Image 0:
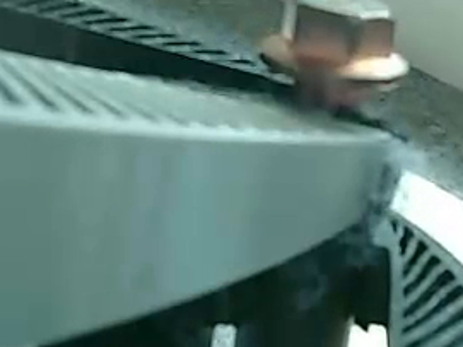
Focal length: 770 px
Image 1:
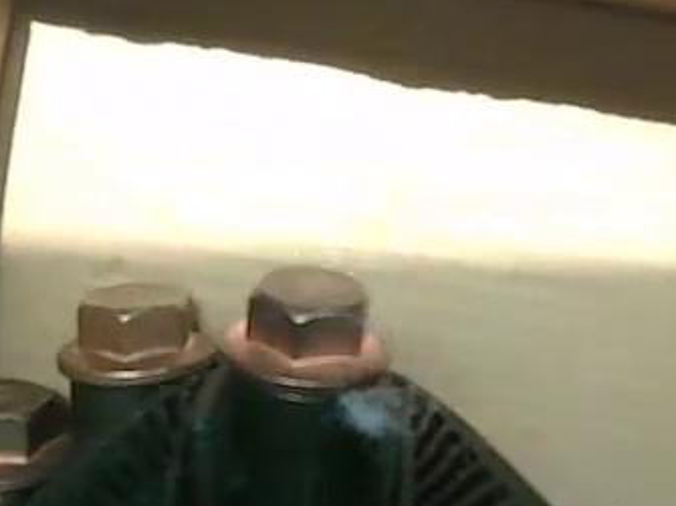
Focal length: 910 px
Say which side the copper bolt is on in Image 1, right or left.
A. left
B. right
A
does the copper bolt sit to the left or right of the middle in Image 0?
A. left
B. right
B
